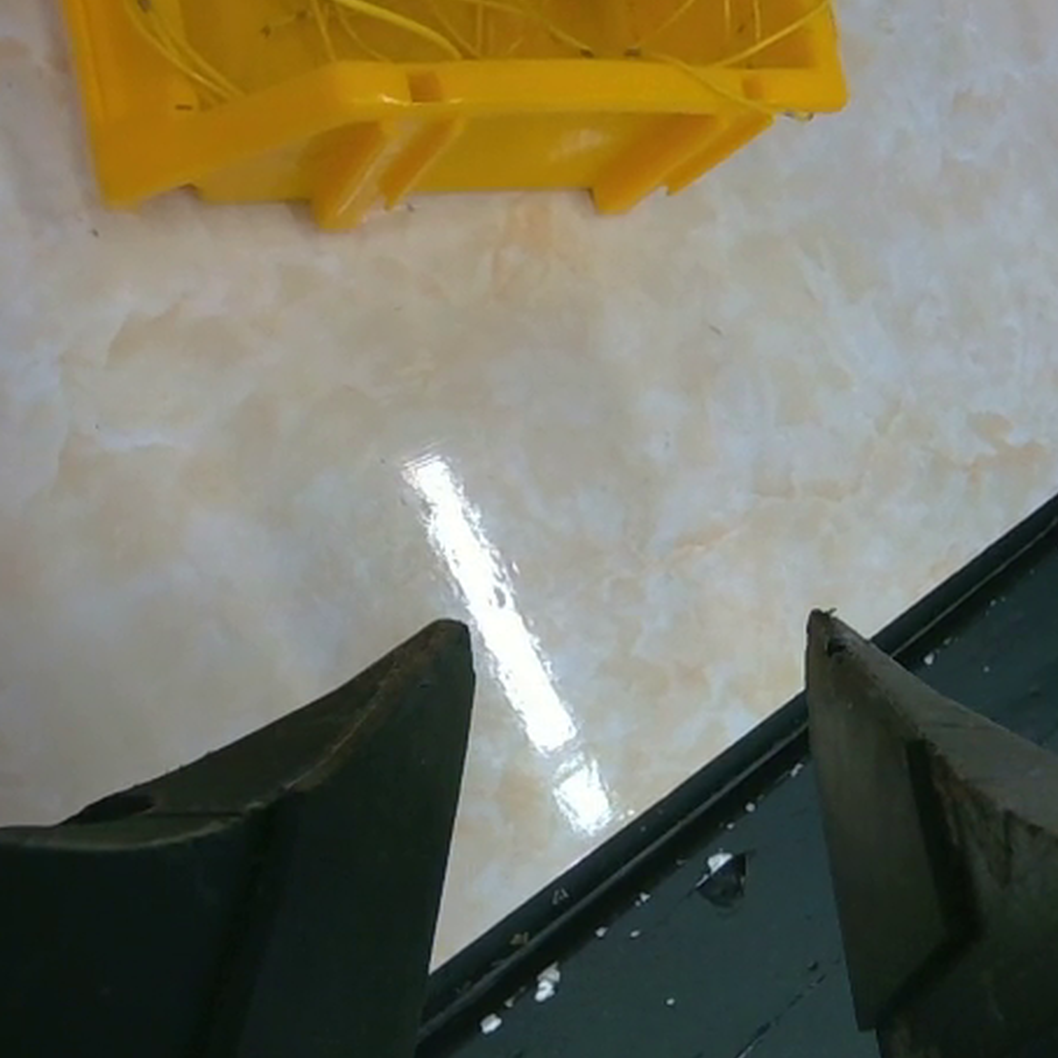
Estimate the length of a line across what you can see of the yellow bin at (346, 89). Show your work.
Real size: about 18.3 cm
Edge pixels: (85, 95), (847, 95)
Size in the image = 847 - 85 = 762 px
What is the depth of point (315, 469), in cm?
23.9
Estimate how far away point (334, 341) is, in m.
0.244
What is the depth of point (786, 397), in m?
0.328
